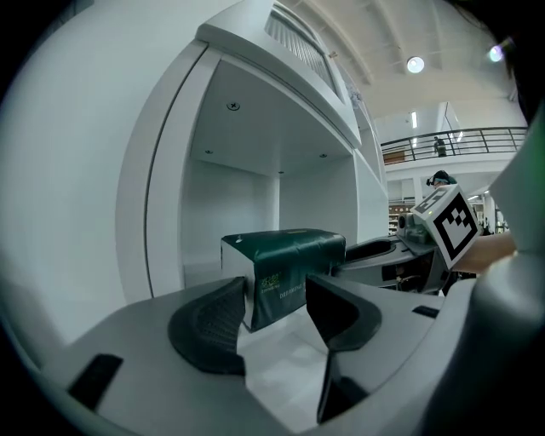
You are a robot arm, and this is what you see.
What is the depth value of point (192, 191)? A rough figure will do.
25 cm
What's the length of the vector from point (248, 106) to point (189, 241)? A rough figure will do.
27 cm
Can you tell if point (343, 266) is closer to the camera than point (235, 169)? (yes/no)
Yes
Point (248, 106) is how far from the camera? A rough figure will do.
12 cm
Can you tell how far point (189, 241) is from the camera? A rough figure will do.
25 cm
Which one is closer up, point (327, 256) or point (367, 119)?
Point (327, 256)
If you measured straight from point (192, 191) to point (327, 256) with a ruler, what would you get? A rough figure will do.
28 cm
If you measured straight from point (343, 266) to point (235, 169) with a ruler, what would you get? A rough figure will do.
31 cm
